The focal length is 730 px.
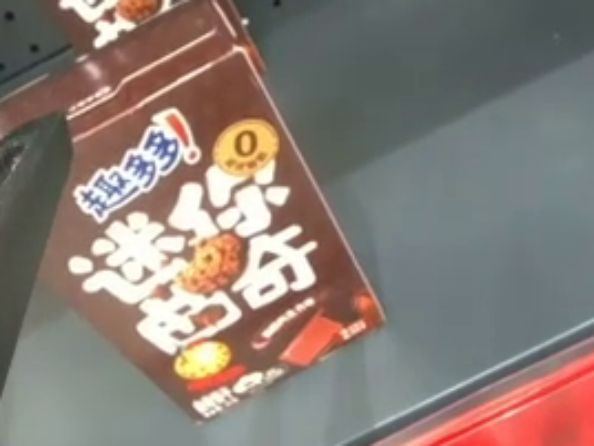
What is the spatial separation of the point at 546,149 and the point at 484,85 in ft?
0.192

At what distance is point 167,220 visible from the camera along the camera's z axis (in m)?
0.237

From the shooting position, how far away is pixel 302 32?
0.470 metres

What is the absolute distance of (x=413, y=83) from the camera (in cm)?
40.7

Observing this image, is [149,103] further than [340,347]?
No

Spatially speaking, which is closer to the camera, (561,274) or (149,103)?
(149,103)

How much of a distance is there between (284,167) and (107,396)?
170mm

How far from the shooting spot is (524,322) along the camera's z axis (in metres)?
0.298

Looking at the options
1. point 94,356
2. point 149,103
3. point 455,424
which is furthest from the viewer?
point 94,356

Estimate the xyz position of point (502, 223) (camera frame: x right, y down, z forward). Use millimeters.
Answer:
(92, -1, 331)

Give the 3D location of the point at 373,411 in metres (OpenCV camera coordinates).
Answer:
(0.030, 0.074, 0.297)

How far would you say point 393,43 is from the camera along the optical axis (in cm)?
43.3

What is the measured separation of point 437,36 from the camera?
0.424 meters

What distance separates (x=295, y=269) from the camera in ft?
0.895

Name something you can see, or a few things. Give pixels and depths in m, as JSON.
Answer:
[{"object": "cookie box", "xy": [218, 254], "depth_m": 0.254}]

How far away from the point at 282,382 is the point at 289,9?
265 millimetres

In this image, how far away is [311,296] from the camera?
0.937ft

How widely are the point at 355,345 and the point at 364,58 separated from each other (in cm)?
19.0
